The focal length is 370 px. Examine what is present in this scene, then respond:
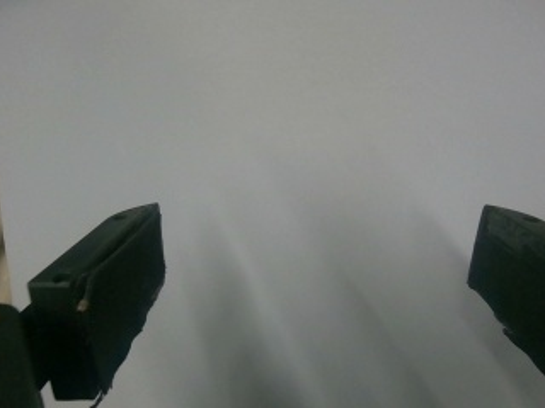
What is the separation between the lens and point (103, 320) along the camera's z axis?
0.066 m

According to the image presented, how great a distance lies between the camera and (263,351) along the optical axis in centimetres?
12.7

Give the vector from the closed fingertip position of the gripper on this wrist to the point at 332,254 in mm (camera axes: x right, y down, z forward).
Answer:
(13, 13, 33)

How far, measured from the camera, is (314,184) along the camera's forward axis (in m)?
0.165

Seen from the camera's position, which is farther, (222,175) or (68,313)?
(222,175)

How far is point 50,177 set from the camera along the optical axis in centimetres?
17.5

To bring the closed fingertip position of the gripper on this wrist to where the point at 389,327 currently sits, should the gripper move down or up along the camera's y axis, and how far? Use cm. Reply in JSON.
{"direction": "down", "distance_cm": 3.7}

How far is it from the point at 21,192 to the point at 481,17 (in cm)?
28.0

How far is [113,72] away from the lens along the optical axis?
0.217m

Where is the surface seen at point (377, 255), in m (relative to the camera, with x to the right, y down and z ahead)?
(0.041, 0.020, 0.144)

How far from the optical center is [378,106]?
0.626ft

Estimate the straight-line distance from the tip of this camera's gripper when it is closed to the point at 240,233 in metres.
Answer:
0.047

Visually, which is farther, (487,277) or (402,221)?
(402,221)

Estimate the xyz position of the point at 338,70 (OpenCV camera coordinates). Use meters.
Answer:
(0.037, -0.076, 0.209)

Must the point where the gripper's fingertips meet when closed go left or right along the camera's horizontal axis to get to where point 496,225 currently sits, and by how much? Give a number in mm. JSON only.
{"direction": "right", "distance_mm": 41}

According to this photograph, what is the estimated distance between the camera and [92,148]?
0.183 meters

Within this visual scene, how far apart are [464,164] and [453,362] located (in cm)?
8.9

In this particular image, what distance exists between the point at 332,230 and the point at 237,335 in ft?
0.182

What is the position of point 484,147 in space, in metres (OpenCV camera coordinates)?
(0.100, -0.027, 0.172)

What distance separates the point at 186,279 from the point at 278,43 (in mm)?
156

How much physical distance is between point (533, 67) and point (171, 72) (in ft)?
0.672

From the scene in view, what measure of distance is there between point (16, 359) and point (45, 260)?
0.112 metres

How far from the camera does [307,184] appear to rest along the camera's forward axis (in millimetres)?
165

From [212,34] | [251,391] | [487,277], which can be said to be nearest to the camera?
[487,277]

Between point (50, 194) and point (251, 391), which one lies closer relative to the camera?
point (251, 391)

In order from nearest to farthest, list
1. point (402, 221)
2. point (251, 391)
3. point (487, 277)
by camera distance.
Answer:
point (487, 277), point (251, 391), point (402, 221)

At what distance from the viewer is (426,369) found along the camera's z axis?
0.120 meters
